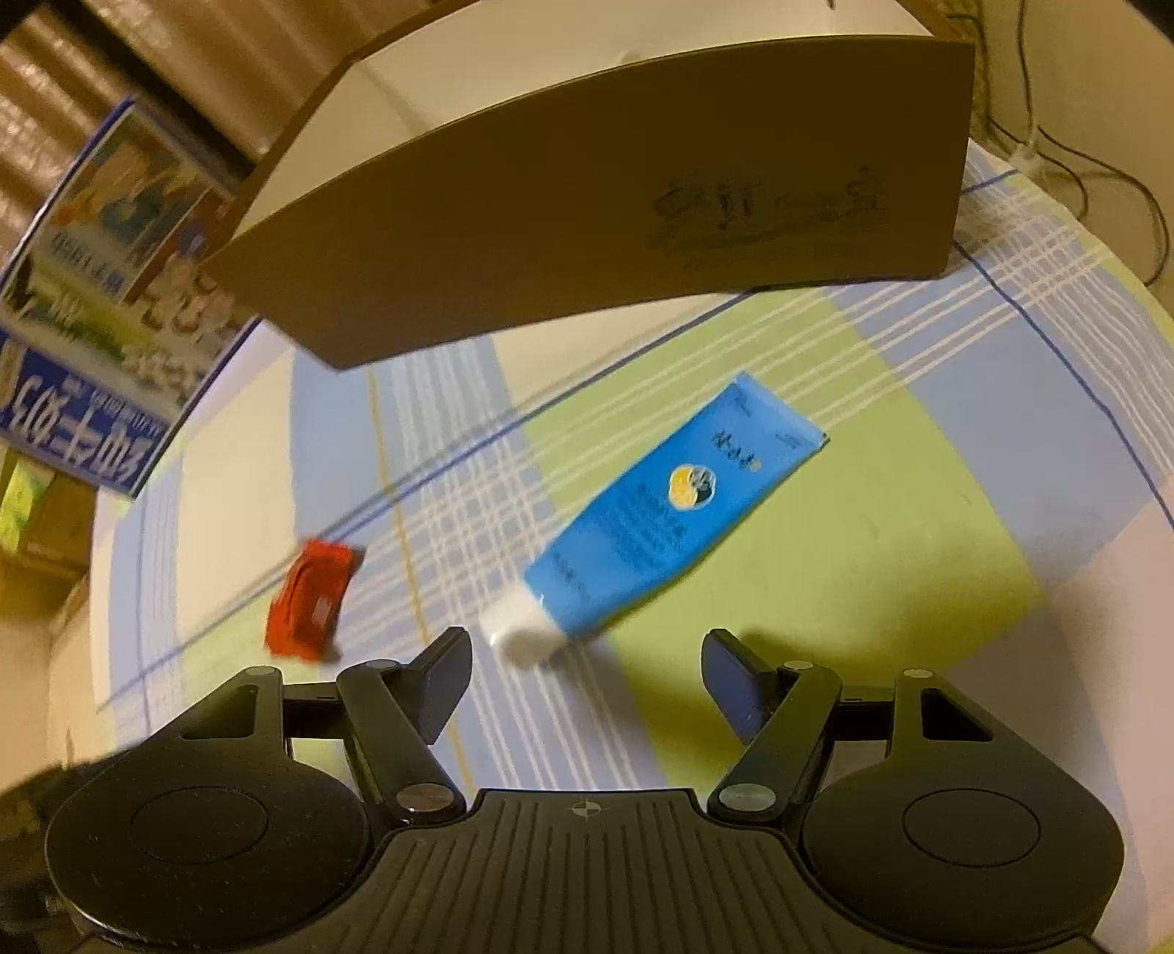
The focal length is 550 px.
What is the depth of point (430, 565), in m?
0.24
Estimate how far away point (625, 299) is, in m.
0.24
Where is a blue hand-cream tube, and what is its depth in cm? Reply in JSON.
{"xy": [674, 501], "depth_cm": 19.9}
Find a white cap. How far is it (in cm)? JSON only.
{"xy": [519, 627], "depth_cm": 18.4}
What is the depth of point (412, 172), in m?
0.17
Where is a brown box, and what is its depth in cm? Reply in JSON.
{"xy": [503, 164], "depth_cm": 16.4}
